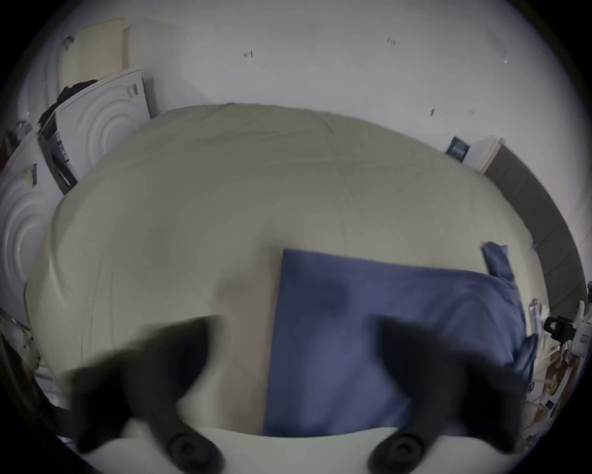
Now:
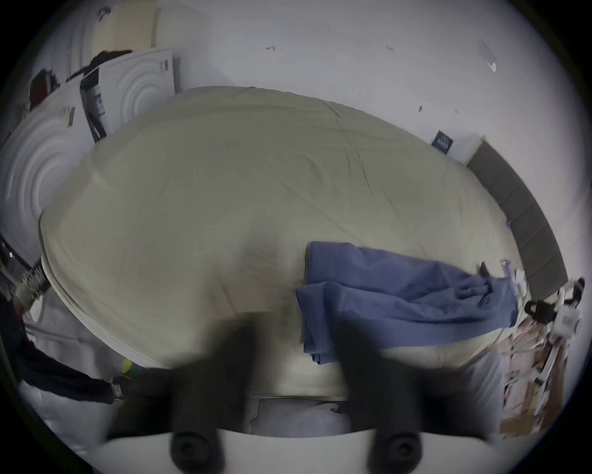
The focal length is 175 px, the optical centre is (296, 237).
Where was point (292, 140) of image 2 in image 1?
[234, 225]
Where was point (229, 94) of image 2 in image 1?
[181, 131]
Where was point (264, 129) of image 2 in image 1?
[194, 205]
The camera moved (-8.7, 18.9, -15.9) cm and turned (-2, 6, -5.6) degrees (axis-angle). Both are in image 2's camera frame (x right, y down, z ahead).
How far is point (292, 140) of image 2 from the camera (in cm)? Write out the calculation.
In image 1: (234, 225)
Lens distortion: too large to triangulate
Depth ≈ 35.7 cm
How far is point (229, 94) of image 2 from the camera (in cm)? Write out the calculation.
In image 1: (181, 131)
Lens distortion: too large to triangulate
Depth ≈ 49.1 cm
